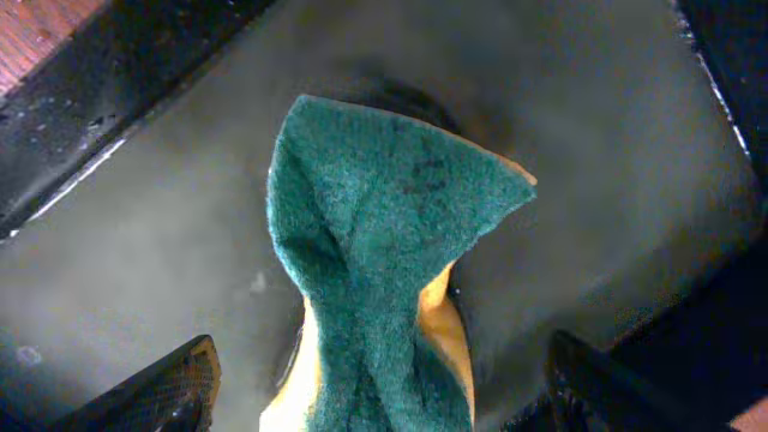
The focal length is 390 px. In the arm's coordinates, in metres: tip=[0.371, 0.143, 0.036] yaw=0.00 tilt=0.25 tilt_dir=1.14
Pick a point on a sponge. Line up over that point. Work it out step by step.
Sponge: pixel (373, 240)
Going straight down, the gripper lands at: (375, 325)
Offset right in the image ≈ -0.001 m
Offset up in the image ≈ 0.025 m
Image right, in the arm's axes = (cos(yaw), sin(yaw)) = (cos(0.00), sin(0.00)) = (1.000, 0.000)
Image up, in the arm's axes = (-sin(yaw), cos(yaw)) = (0.000, 1.000)
Move = offset right × image right + offset up × image up = -0.001 × (1.000, 0.000) + 0.025 × (0.000, 1.000) = (-0.001, 0.025) m
Target = tip + move = (0.371, 0.143) + (-0.001, 0.025) = (0.370, 0.168) m
Length of the move = √((-0.001)² + 0.025²) = 0.025 m
Already lined up (within 0.02 m)? 0.025 ≥ 0.02, so no
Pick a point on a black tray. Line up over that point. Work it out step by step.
Black tray: pixel (145, 251)
Going straight down, the gripper lands at: (375, 325)
Offset right in the image ≈ -0.073 m
Offset up in the image ≈ 0.014 m
Image right, in the arm's axes = (cos(yaw), sin(yaw)) = (cos(0.00), sin(0.00)) = (1.000, 0.000)
Image up, in the arm's axes = (-sin(yaw), cos(yaw)) = (0.000, 1.000)
Move = offset right × image right + offset up × image up = -0.073 × (1.000, 0.000) + 0.014 × (0.000, 1.000) = (-0.073, 0.014) m
Target = tip + move = (0.371, 0.143) + (-0.073, 0.014) = (0.298, 0.157) m
Length of the move = √((-0.073)² + 0.014²) = 0.074 m
Already lined up (within 0.02 m)? 0.074 ≥ 0.02, so no
